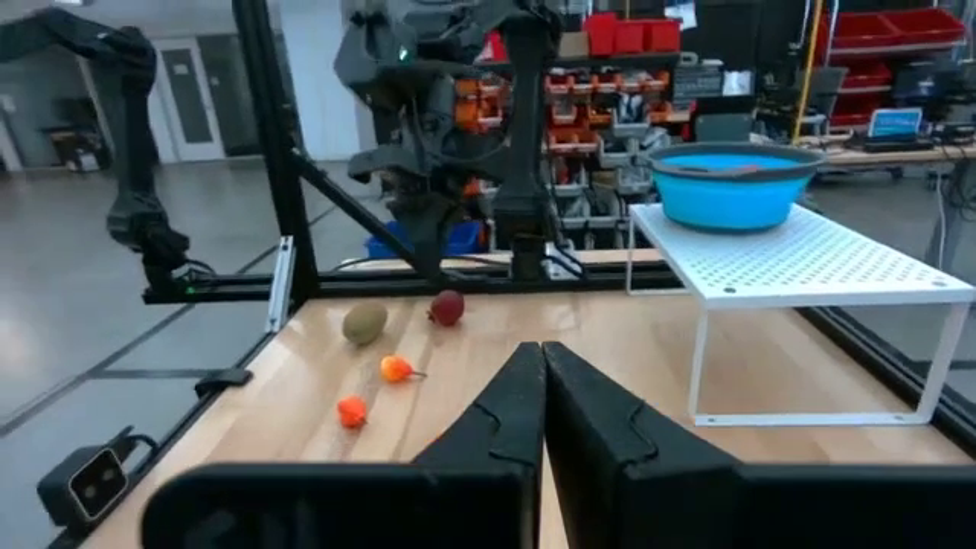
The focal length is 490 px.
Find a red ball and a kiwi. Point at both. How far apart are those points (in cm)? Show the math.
Red ball: at (446, 311), depth ≈ 67.2 cm
Kiwi: at (363, 321), depth ≈ 64.1 cm
Gap in the image plane ≈ 10.5 cm
Depth gap = 67.2 − 64.1 = 3.1 cm
Distance = √(gap in the image plane² + depth gap²) = √(10.5² + 3.1²) = 10.9 cm
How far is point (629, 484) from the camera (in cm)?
5.5
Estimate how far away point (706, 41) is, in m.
3.957
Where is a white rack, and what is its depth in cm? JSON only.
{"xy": [809, 264], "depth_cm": 46.4}
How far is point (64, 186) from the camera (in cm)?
496.5
